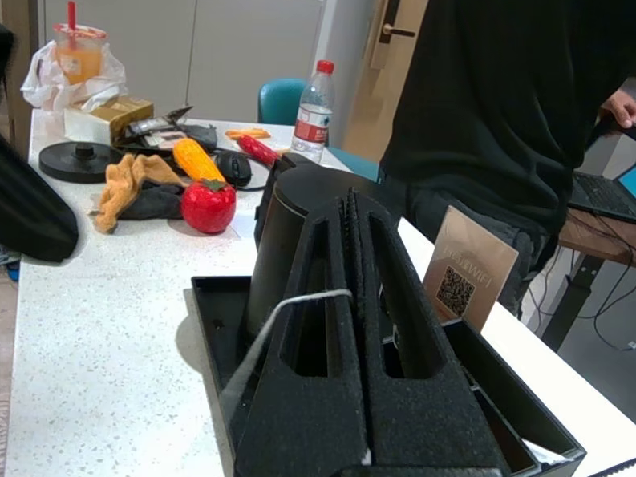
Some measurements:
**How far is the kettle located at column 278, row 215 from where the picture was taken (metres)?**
The depth is 0.447 metres.

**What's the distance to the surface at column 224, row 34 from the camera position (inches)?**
About 81.0 inches from the camera.

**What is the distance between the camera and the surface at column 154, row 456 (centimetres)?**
The depth is 41.2 centimetres.

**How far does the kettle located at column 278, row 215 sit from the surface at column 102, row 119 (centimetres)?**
About 57.5 centimetres, straight-line.

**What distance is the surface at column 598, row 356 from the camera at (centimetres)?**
About 147.5 centimetres.

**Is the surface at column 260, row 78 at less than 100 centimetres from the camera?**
no

